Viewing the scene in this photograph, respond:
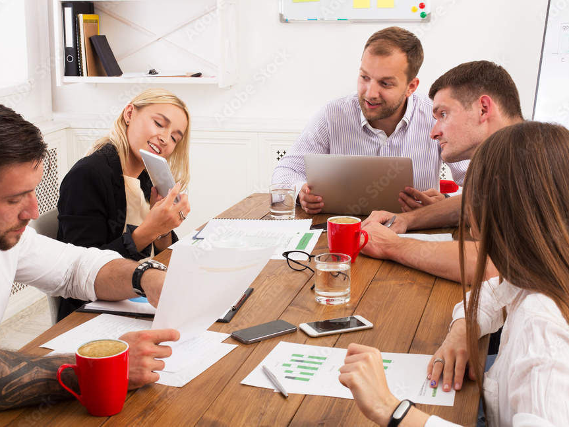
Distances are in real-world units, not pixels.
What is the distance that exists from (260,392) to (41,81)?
2.95 meters

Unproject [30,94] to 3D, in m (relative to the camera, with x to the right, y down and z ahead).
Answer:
(-1.41, -0.66, 3.31)

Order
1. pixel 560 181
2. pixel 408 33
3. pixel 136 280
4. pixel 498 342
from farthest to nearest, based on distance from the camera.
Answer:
1. pixel 408 33
2. pixel 498 342
3. pixel 136 280
4. pixel 560 181

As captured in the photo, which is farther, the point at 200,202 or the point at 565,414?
the point at 200,202

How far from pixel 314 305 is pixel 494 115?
0.98 meters

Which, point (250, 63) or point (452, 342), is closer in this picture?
point (452, 342)

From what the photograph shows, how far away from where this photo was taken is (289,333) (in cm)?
118

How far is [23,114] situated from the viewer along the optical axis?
3234 mm

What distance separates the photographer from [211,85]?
334cm

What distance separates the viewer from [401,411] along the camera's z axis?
85cm

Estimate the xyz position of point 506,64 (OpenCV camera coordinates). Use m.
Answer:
(1.13, -0.76, 3.01)

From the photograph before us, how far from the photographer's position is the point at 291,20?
319 centimetres

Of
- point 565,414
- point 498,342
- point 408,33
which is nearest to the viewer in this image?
point 565,414

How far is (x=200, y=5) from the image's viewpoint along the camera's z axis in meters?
3.24

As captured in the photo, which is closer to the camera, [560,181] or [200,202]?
[560,181]

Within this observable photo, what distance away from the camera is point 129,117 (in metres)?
2.07

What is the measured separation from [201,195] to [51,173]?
0.85 metres

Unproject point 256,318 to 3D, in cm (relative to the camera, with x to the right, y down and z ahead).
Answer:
(-6, 22, 125)

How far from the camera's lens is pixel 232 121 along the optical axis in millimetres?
3378

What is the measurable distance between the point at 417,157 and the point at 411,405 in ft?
5.59

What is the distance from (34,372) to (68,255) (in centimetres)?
53

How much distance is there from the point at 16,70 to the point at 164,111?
5.24ft

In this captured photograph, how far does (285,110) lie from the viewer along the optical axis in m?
3.33
